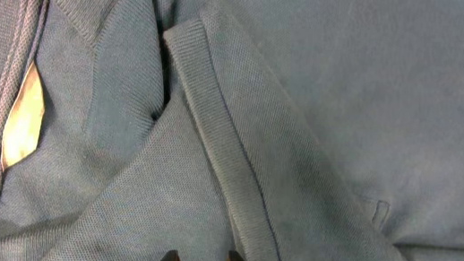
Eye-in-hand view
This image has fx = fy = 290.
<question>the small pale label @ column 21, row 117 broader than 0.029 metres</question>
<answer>Nope.</answer>
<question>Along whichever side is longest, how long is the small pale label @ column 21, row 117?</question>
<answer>0.048 metres.</answer>
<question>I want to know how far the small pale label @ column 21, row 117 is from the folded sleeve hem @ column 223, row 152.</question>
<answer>0.096 metres.</answer>
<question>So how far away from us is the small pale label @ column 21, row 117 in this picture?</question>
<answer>0.133 metres.</answer>
